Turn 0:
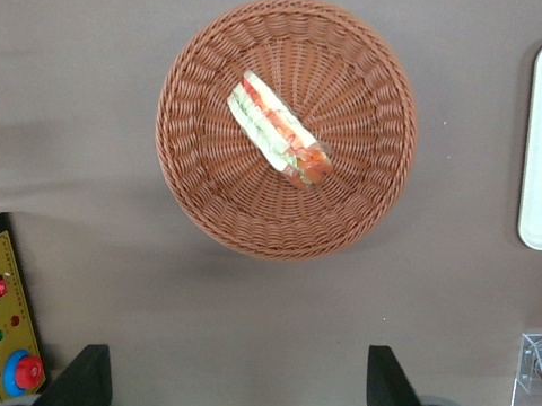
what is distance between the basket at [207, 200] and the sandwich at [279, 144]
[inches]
Approximately 6.0 in.

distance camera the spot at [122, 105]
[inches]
Approximately 21.5 in.

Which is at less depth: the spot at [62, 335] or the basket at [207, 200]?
The basket at [207, 200].

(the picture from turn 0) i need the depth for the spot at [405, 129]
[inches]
Approximately 19.1 in.

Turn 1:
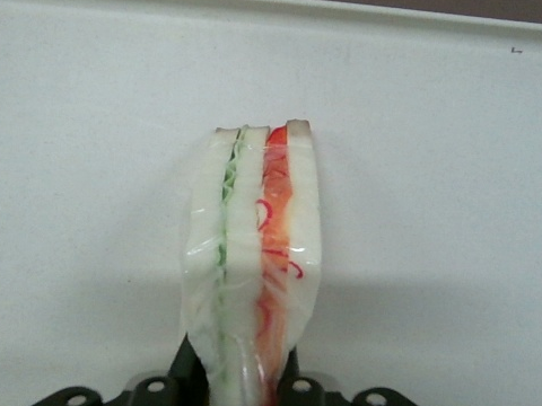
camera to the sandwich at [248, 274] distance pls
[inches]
Approximately 5.2 in.

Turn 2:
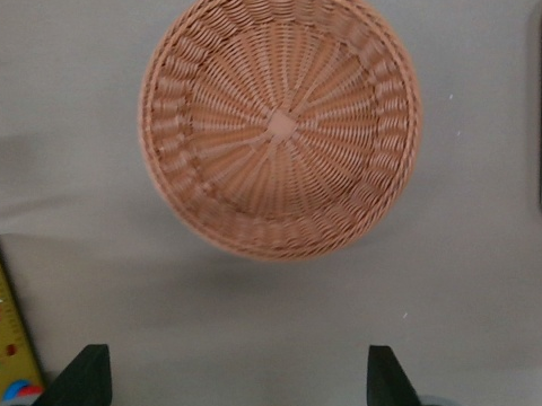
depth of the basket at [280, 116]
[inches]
Approximately 19.4 in.

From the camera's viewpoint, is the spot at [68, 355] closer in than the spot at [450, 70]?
No.

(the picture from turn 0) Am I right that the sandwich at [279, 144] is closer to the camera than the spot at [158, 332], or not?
Yes.

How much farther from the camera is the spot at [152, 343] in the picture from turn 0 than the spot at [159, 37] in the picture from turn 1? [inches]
16.3 in.

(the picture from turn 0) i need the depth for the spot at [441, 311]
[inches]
Approximately 23.7 in.

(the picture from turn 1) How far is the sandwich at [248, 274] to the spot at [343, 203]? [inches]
Approximately 3.9 in.

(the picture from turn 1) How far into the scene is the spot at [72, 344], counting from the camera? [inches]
Approximately 8.1 in.

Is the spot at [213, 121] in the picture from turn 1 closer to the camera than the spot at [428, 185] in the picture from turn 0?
Yes.

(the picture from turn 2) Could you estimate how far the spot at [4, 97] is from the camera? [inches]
Approximately 20.2 in.

